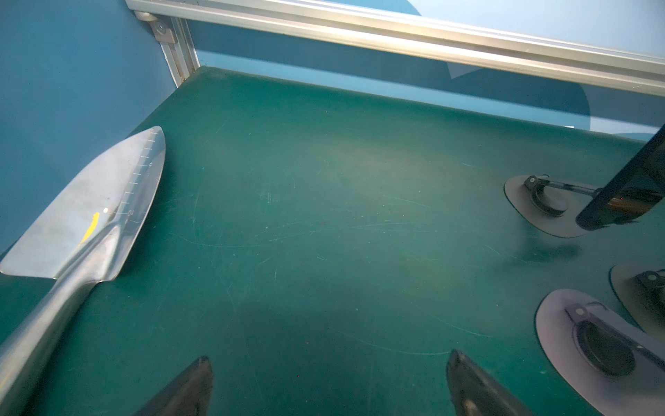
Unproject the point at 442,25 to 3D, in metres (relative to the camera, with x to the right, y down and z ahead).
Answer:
(0.129, -0.215, 0.262)

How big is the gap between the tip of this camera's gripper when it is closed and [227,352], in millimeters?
83

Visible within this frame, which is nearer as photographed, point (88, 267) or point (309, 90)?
point (88, 267)

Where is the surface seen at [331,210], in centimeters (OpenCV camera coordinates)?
(0.3, -1.7, 21.7)

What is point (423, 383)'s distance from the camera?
14.6cm

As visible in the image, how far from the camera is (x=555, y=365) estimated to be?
0.159m

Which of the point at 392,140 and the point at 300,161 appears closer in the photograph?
the point at 300,161

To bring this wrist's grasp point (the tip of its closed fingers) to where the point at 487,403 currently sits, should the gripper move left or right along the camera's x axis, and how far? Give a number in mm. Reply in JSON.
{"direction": "right", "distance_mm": 48}

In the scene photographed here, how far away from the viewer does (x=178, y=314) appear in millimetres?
155

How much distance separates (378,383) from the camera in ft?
0.471

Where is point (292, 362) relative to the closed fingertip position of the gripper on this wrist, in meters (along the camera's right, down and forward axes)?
(-0.021, 0.026, 0.052)

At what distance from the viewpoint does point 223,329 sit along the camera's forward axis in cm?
15.3

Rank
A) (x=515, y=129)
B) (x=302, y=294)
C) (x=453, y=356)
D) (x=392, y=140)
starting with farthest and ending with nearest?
1. (x=515, y=129)
2. (x=392, y=140)
3. (x=302, y=294)
4. (x=453, y=356)

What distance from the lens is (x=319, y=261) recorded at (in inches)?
7.36

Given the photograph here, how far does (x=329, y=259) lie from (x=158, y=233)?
0.139 meters

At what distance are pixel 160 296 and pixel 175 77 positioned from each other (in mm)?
342

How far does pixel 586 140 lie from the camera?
33.2 cm

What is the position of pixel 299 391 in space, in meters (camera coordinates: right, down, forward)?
(-0.017, 0.088, 0.138)

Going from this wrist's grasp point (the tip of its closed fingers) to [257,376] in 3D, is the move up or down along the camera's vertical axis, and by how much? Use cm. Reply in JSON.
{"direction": "down", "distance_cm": 3.0}

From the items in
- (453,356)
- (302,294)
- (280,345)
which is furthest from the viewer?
(302,294)

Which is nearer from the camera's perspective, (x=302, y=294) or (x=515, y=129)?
(x=302, y=294)

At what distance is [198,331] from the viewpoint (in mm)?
151

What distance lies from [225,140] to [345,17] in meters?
0.187

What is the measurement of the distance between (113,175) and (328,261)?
0.612ft

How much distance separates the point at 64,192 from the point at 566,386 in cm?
37.5

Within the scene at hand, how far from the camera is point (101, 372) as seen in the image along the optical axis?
134 mm

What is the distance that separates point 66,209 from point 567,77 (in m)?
0.498
